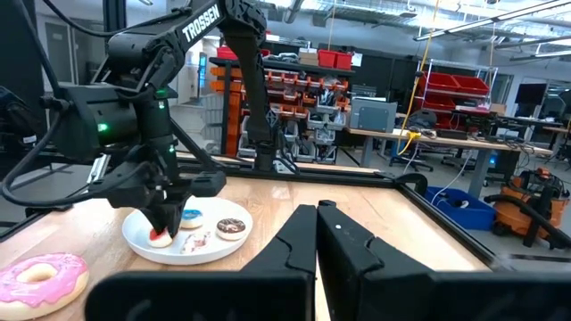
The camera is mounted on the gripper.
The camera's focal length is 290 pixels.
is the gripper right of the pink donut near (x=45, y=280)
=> Yes
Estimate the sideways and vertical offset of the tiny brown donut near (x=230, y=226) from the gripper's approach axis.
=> Left by 102 mm and down by 204 mm
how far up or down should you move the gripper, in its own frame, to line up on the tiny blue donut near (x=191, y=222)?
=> Down by 198 mm
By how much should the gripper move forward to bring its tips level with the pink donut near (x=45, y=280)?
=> 141 mm
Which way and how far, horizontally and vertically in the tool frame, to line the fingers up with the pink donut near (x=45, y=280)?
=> Left by 265 mm and down by 166 mm
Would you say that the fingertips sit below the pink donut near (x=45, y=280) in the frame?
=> No
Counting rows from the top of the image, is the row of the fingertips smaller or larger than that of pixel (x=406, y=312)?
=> Smaller
